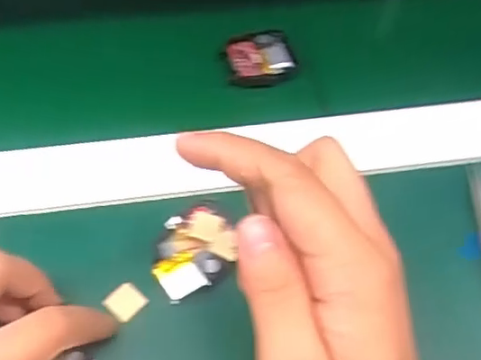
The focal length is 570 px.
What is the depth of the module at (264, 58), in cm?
36.5
